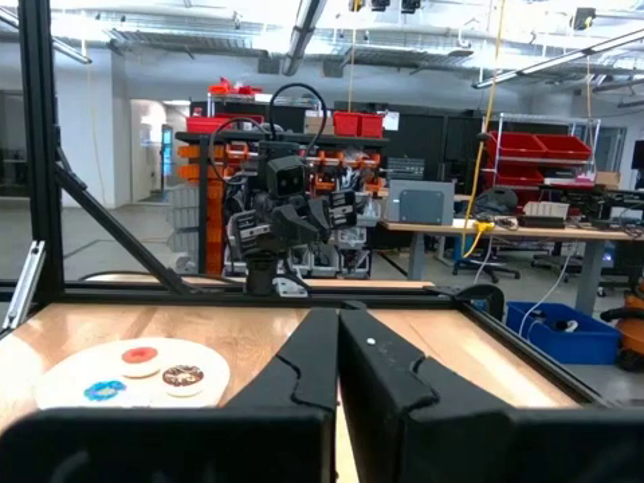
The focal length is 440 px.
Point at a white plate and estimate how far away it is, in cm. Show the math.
Position in the image: (93, 366)
Endpoints: (46, 374), (229, 372)
Apparent size = √((229 - 46)² + (374 - 372)²) = 183 px
Real size ≈ 19.7 cm
Depth = focal length · real size / apparent size = 440 · 19.7 / 183 = 47.4 cm
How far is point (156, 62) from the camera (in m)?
4.947
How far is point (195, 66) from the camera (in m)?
4.974
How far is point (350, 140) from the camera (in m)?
2.189
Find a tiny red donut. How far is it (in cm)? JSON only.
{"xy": [140, 354], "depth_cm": 52.6}
